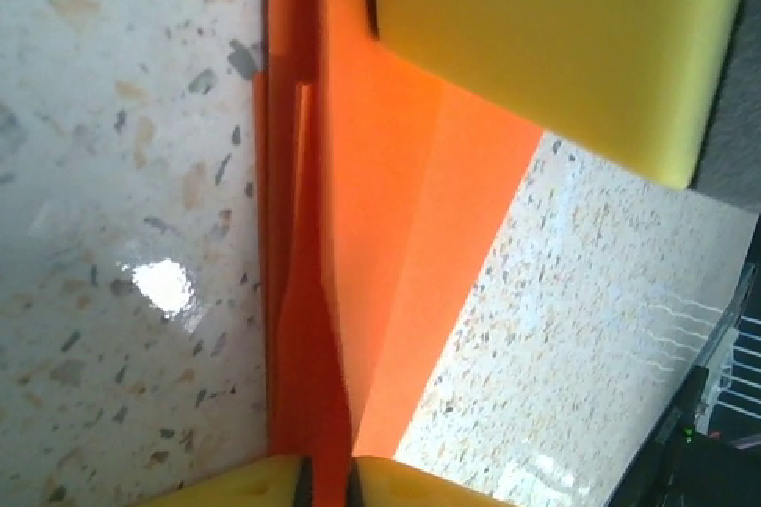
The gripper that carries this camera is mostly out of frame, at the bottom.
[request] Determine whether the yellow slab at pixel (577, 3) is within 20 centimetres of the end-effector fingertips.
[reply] Yes
